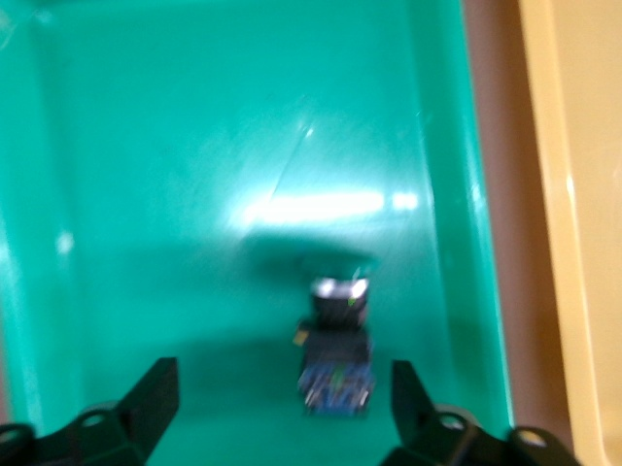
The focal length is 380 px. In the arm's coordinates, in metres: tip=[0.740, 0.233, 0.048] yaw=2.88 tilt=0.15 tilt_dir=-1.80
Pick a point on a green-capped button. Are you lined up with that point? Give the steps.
Green-capped button: at (335, 341)
Spot straight below the gripper: (294, 342)
Offset right in the image ~ 0.022 m
Offset up in the image ~ 0.007 m
Image right, in the arm's axes = (cos(yaw), sin(yaw)) = (cos(2.88), sin(2.88)) = (-0.966, 0.259)
Image up, in the arm's axes = (-sin(yaw), cos(yaw)) = (-0.259, -0.966)
Move = offset right * image right + offset up * image up = 0.022 * (-0.966, 0.259) + 0.007 * (-0.259, -0.966) = (-0.023, -0.001) m
Target = tip + move = (0.740, 0.233) + (-0.023, -0.001) = (0.717, 0.232) m
Length of the move = sqrt((-0.023)**2 + (-0.001)**2) = 0.023 m
Lined up (within 0.02 m)? 0.023 >= 0.02, so no
